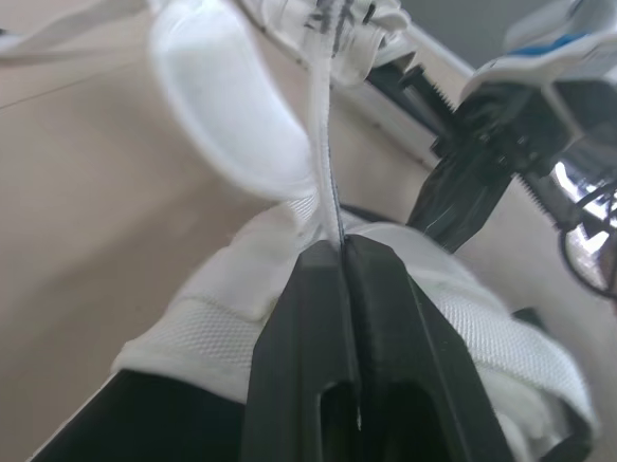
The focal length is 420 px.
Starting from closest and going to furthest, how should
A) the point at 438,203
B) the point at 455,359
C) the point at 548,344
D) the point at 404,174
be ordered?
1. the point at 455,359
2. the point at 548,344
3. the point at 438,203
4. the point at 404,174

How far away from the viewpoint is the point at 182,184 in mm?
189

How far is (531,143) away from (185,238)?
165 mm

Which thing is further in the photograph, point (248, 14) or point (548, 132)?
point (248, 14)

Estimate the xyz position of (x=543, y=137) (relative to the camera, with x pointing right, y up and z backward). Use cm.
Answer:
(11.1, 4.4, -19.7)

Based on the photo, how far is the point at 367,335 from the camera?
0.061 meters

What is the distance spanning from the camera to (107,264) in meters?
0.145

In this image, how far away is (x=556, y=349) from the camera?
0.365 ft

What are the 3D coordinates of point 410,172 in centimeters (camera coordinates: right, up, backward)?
(7.9, 4.5, -32.4)

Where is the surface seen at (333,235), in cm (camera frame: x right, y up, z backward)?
(0.6, -0.1, -9.9)

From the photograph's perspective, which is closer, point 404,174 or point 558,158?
point 558,158

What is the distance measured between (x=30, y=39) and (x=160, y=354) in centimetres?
19.6

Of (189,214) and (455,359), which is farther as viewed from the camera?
(189,214)

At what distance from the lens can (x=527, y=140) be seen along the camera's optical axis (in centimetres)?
19.9

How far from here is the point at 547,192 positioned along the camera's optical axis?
0.696 ft

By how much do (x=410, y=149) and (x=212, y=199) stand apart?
20.5cm

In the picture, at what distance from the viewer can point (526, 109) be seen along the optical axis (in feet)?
0.646

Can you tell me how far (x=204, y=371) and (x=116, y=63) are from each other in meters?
0.196

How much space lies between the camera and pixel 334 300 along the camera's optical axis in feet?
0.215

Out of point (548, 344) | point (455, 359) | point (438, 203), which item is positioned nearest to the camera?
point (455, 359)

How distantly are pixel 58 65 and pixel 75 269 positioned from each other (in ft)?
0.395

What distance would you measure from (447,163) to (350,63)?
0.528ft

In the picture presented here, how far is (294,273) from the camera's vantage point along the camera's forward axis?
0.258ft
